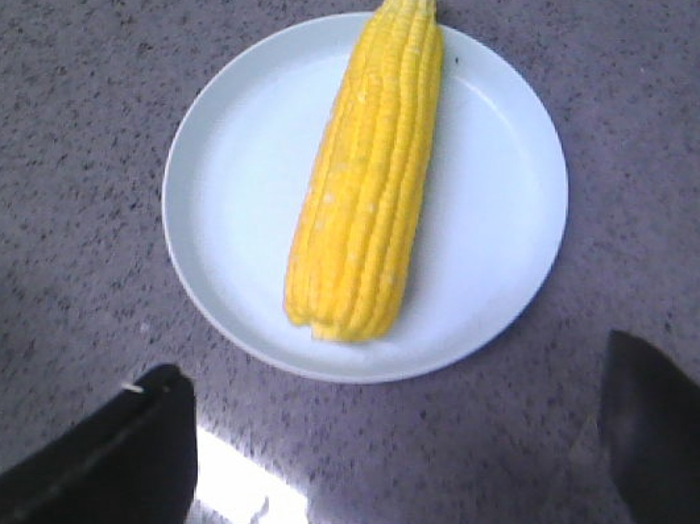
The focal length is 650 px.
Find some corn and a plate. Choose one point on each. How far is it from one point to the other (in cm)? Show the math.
Corn: at (365, 181), depth ~ 26.8 cm
Plate: at (230, 181), depth ~ 31.8 cm
Gap in the image plane ~ 6.8 cm
Depth gap = 31.8 - 26.8 = 5.0 cm
Straight-line distance = sqrt(gap in the image plane**2 + depth gap**2) = sqrt(6.8**2 + 5.0**2) = 8.4 cm
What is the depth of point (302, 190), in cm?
31.6
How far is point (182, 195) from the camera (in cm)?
30.6
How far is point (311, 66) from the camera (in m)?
0.34
